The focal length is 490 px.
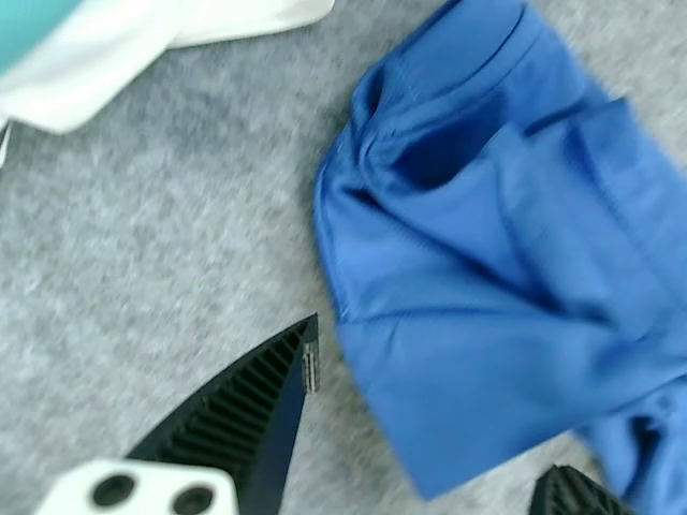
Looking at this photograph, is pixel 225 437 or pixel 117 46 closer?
pixel 225 437

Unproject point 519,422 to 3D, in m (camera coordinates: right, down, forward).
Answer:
(0.051, 0.047, 0.138)

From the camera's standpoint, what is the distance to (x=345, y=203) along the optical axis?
0.138m

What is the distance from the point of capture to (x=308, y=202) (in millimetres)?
164

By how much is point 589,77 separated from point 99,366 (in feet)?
0.610

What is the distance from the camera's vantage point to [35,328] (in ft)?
0.515

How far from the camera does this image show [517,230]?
14.5 cm

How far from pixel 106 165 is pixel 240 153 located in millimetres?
41

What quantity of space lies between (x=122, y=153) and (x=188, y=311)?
5.4cm

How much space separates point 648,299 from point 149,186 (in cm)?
16.8

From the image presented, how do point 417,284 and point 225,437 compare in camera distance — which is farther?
point 417,284

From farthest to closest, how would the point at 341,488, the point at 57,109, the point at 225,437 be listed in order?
the point at 341,488 → the point at 57,109 → the point at 225,437

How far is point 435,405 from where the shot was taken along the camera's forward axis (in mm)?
139

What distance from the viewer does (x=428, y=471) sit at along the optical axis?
14.0cm

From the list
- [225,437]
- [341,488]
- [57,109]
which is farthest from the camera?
[341,488]

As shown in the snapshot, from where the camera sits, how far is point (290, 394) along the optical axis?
110 mm

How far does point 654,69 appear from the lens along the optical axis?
173 millimetres

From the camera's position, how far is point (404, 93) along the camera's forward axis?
136 mm

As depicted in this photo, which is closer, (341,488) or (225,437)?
(225,437)

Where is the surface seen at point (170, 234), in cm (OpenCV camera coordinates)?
(-5.4, -0.6, 15.9)

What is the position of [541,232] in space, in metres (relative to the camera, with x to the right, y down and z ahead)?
(0.061, -0.007, 0.146)
